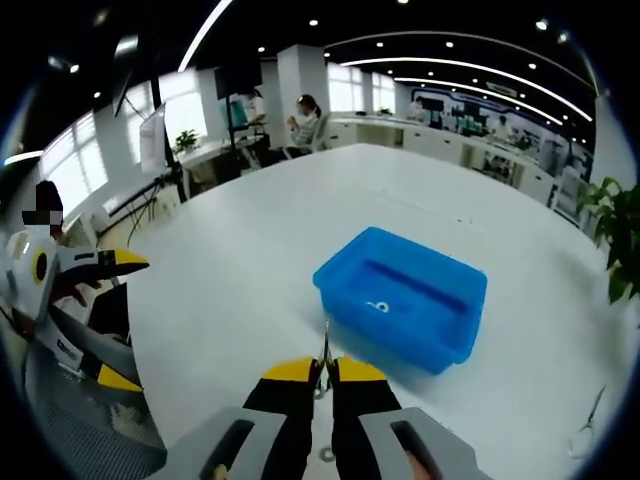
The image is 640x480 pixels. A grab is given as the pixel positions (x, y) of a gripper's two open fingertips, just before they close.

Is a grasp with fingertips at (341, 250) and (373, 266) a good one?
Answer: Yes

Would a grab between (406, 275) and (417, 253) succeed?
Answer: Yes

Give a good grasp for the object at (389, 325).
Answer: [[363, 354], [394, 315]]

